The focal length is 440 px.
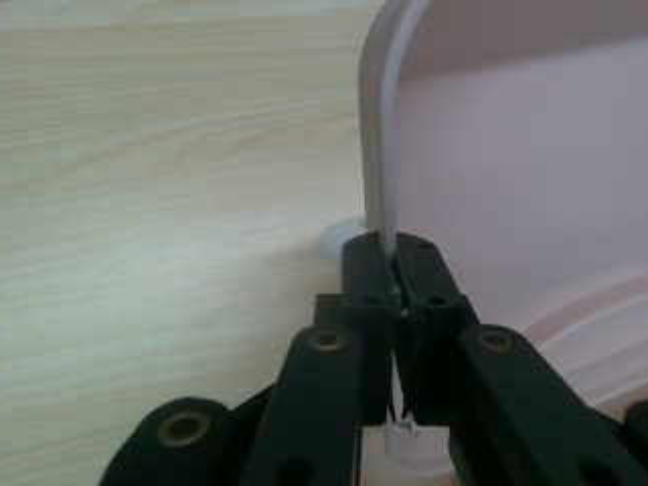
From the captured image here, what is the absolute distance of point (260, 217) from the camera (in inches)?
11.30

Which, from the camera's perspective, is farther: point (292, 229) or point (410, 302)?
point (292, 229)

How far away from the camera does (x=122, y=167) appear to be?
0.277 m

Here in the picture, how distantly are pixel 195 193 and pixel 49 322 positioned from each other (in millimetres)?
111

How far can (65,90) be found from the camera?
10.95 inches

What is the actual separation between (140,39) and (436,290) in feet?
0.945

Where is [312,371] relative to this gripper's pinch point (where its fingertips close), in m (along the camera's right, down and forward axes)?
(-0.017, 0.012, -0.047)

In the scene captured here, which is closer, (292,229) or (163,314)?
(163,314)

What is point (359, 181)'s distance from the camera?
0.991 ft

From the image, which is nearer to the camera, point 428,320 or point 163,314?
point 428,320

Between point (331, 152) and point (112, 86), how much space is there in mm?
145

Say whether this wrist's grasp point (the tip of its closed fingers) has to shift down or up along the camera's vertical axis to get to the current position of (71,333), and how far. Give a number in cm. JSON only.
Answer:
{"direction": "down", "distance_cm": 4.4}

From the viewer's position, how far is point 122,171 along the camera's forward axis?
10.90 inches

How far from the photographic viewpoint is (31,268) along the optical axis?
26.0 cm

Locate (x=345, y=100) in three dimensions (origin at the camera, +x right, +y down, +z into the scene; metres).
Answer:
(0.015, -0.100, 0.309)

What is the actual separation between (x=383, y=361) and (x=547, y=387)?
29mm

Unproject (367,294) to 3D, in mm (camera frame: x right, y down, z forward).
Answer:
(8, 10, 84)

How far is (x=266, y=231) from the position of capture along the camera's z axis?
11.28 inches

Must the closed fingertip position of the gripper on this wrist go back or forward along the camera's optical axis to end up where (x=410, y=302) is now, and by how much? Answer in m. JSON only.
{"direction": "back", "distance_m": 0.029}

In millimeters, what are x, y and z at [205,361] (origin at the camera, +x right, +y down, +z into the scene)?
(-71, 72, 269)

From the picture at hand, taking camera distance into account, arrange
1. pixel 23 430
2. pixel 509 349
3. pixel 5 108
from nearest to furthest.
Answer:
pixel 509 349 < pixel 23 430 < pixel 5 108

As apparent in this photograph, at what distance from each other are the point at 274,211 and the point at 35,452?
0.623 feet

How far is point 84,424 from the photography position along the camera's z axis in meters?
0.253

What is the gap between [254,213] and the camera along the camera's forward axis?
287 millimetres

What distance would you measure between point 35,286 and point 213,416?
0.249 m

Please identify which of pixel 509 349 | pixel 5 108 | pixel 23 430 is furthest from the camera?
pixel 5 108

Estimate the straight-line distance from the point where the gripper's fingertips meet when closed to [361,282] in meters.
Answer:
0.026
